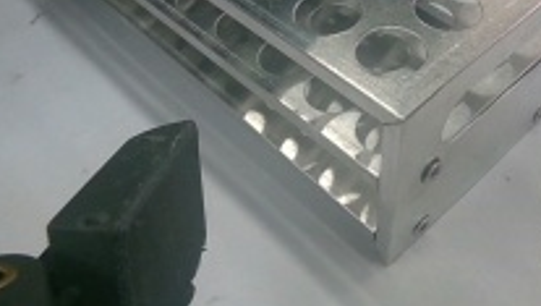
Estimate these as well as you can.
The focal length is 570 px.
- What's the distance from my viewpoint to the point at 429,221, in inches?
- Estimated at 7.4 in.
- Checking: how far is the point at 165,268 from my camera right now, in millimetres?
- That's 86 mm.
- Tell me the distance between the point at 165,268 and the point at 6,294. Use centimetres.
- About 2.3 cm, straight-line.
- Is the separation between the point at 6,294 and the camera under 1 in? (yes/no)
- no
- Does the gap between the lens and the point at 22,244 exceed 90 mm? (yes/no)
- yes
